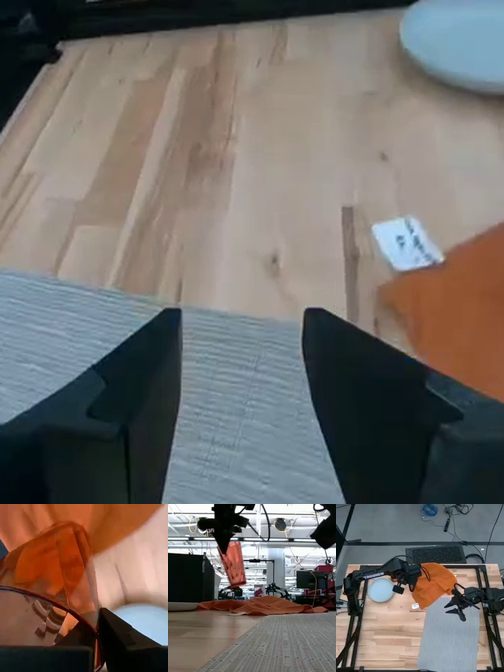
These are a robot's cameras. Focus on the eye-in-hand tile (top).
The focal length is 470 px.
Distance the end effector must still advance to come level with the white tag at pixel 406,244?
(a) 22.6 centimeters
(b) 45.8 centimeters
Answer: (a)
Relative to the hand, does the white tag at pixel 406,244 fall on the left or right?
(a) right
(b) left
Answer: (a)
